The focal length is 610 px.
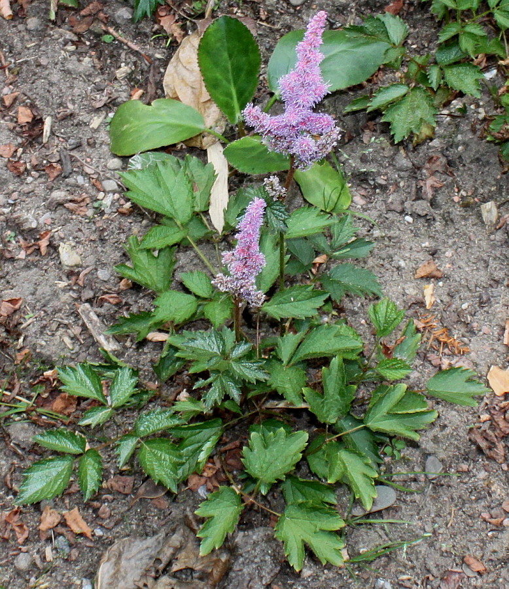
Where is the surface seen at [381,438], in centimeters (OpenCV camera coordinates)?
(44, 50, 212)

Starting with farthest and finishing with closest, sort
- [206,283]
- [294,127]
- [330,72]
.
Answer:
[330,72], [206,283], [294,127]

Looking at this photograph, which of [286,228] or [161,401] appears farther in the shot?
[161,401]

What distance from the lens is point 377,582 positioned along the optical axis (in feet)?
6.51

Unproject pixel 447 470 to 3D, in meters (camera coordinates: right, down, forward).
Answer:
(0.69, 0.63, 2.16)

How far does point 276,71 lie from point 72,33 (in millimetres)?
986

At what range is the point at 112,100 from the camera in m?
2.74

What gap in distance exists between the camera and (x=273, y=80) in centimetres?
264

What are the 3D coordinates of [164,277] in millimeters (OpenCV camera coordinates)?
(-330, -61, 2227)

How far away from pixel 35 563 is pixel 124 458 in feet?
1.68

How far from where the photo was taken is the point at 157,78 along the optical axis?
279 cm

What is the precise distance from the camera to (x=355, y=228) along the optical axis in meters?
2.29

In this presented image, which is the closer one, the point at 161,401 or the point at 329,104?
the point at 161,401

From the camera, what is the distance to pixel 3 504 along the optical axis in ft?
6.90

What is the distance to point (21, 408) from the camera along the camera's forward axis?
87.7 inches

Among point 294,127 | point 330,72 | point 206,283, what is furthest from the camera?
point 330,72

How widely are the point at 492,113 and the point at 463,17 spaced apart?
483mm

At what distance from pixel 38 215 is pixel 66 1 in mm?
1069

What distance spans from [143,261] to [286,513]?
1003 millimetres

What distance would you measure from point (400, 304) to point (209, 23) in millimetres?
1535

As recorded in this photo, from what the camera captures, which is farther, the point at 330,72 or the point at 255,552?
the point at 330,72

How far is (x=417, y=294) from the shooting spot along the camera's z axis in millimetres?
2439

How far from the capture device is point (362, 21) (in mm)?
2787
